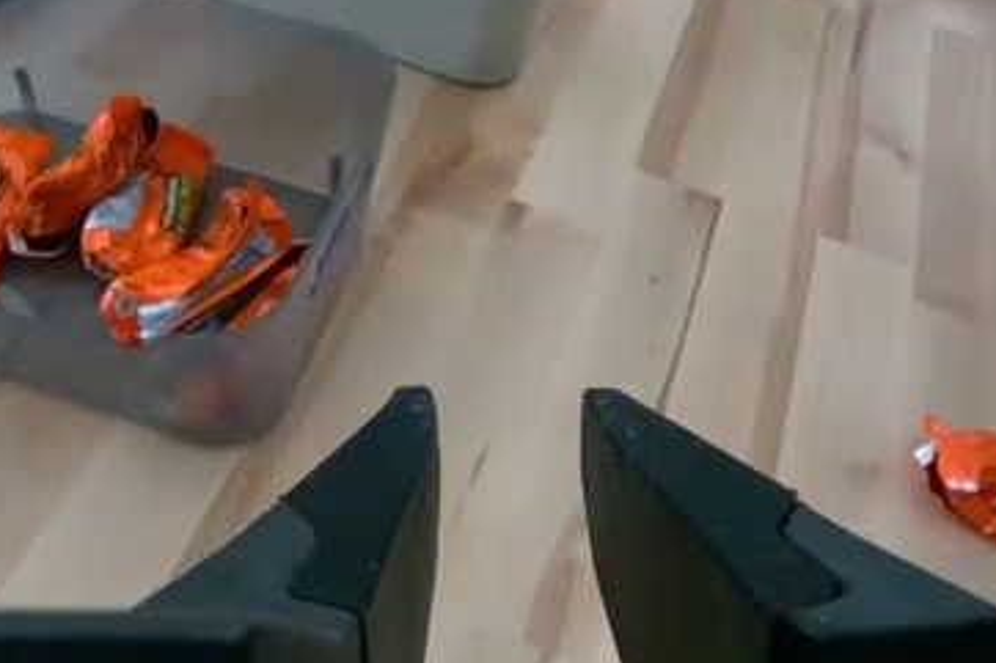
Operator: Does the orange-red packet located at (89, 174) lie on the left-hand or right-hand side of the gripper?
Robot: Looks like left.
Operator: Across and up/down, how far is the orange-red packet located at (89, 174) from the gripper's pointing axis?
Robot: It's 5.5 inches left and 1.0 inches down.
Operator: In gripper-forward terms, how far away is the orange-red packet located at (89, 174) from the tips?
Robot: Around 9.0 inches to go.
